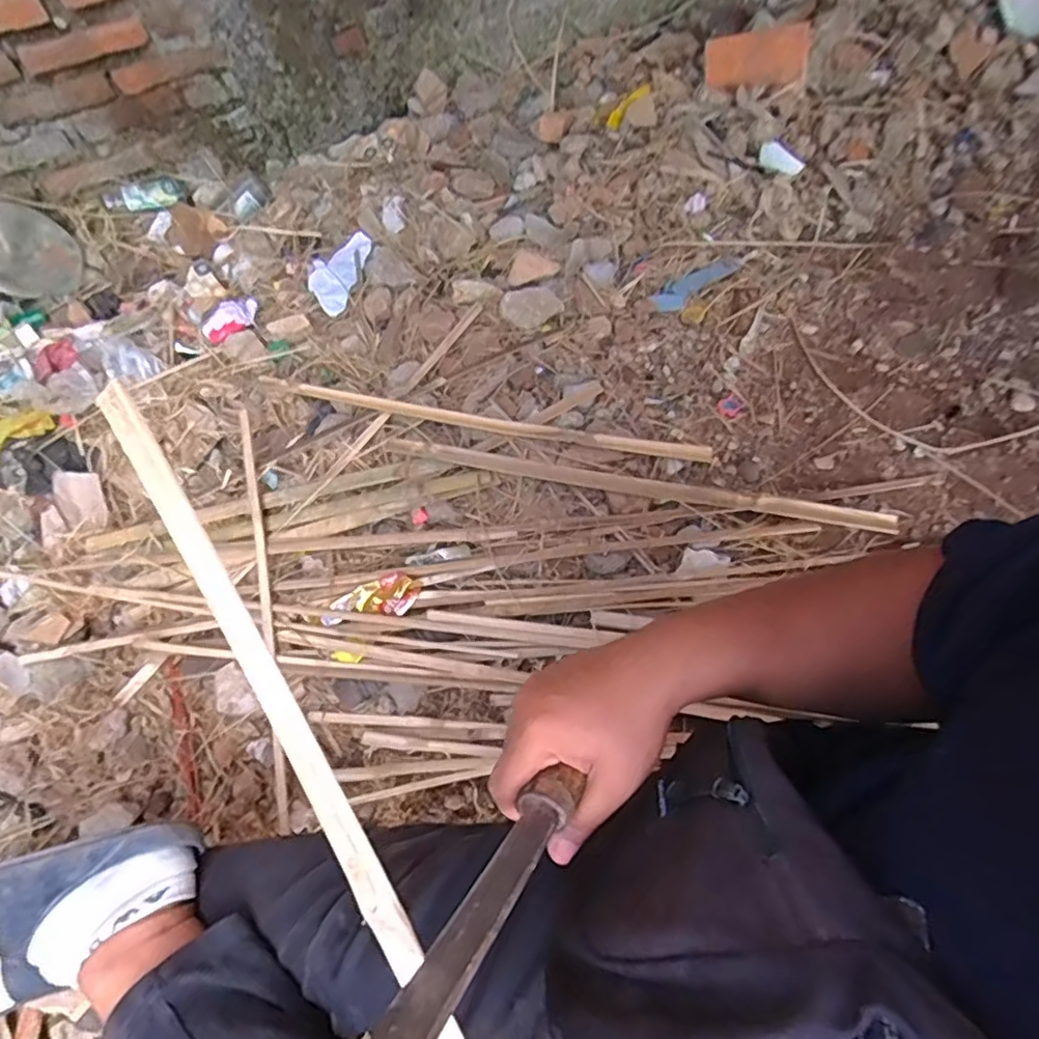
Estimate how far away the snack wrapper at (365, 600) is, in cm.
87.9
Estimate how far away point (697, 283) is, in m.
1.109
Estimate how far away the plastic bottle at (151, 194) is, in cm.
127.8
